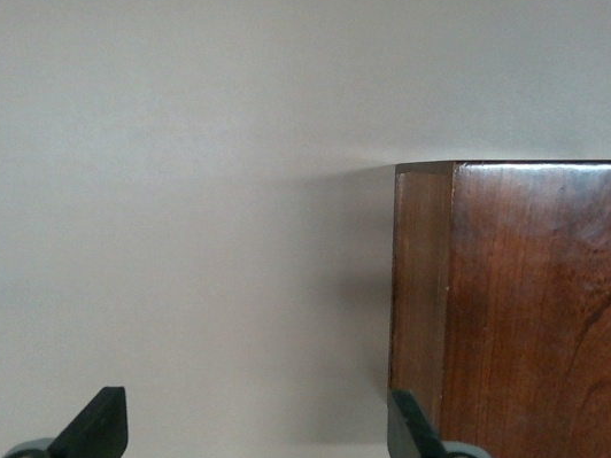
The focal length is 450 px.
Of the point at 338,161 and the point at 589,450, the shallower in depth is the point at 589,450.
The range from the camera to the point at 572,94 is 59.9 cm.
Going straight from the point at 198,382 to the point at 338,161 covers 36.9 cm.
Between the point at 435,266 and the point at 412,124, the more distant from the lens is the point at 412,124.
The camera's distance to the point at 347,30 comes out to 57.6 cm.
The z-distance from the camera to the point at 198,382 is 62.5 cm.
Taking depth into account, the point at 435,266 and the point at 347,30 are 33.0 cm apart.
